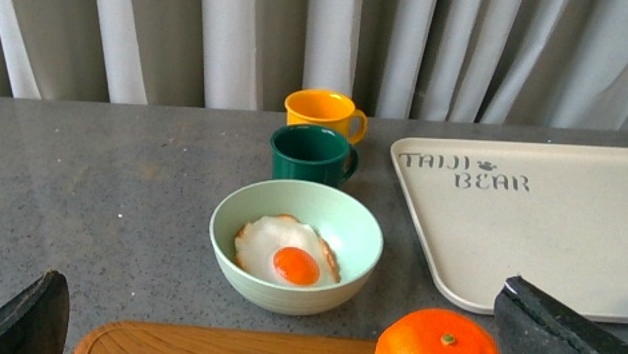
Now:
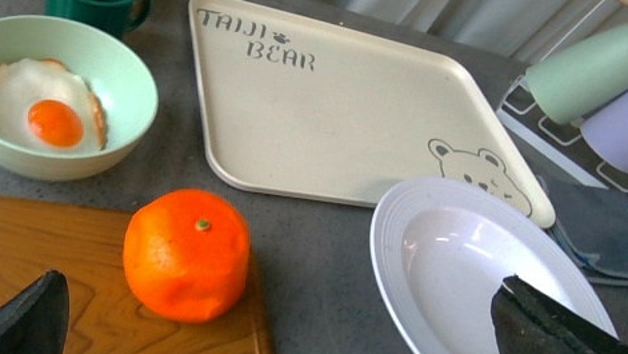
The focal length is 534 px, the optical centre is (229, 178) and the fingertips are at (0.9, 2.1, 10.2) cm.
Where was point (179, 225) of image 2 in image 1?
[426, 340]
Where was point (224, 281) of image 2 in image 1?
out of view
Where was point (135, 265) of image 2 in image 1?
out of view
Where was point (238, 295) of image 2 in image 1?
out of view
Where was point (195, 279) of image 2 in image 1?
out of view
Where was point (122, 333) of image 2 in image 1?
out of view
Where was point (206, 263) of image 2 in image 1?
out of view
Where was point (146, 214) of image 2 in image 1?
[391, 334]
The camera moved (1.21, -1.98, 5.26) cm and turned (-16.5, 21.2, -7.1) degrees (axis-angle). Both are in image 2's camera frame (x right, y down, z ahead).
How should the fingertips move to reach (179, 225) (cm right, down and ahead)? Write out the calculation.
In image 1: (426, 340)
Lens distortion: small
With the camera's turn undone = (426, 340) rotated by (16.5, -21.2, 7.1) degrees = (205, 185)
Parallax in y = 185 - 225 = -40 px
Pixels from centre = 185 - 178 = 7 px
Depth = (focal length × move down - pixels from centre × move ahead) / parallax = (534 × (-1.98) - 7 × 5.26) / (-40) = (-1057.32 - 36.82) / (-40) = -1094.14 / (-40) = 27.4 cm
Right of the camera = (x - centre x) × depth / focal length = (179 - 229) × 27.4 / 534 = -2.6 cm
Down from the camera = (y - centre y) × depth / focal length = (225 - 178) × 27.4 / 534 = 2.4 cm
From the fingertips = (right, down, depth) - fingertips = (-2.6, 2.4, 27.4) - (0.9, 2.1, 10.2) = (-3.5, 0.3, 17.2) cm
If I closed now, would that point be between the fingertips? no
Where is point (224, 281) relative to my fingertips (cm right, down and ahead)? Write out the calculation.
In image 1: out of view, so can't triangulate
Depth by eye ≈ 27.8 cm
Right of the camera = (x - centre x) × depth / focal length = (224 - 229) × 27.8 / 534 = -0.3 cm
Down from the camera = (y - centre y) × depth / focal length = (281 - 178) × 27.8 / 534 = 5.4 cm
From the fingertips = (right, down, depth) - fingertips = (-0.3, 5.4, 27.8) - (0.9, 2.1, 10.2) = (-1.2, 3.3, 17.6) cm
If I closed now, would that point be between the fingertips? no
